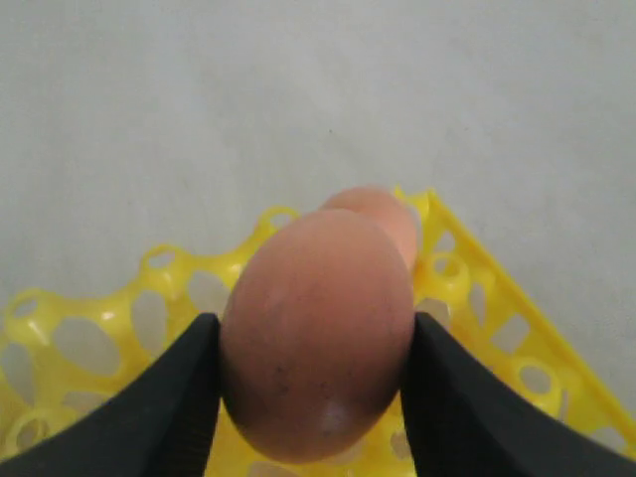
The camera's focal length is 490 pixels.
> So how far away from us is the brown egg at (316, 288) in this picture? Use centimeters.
10 cm
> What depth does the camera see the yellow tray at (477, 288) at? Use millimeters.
205 mm
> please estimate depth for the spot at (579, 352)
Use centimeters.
21 cm
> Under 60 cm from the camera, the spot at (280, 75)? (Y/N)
Y
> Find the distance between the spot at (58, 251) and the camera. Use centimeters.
25 cm
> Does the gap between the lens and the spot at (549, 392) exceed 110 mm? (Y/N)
Y
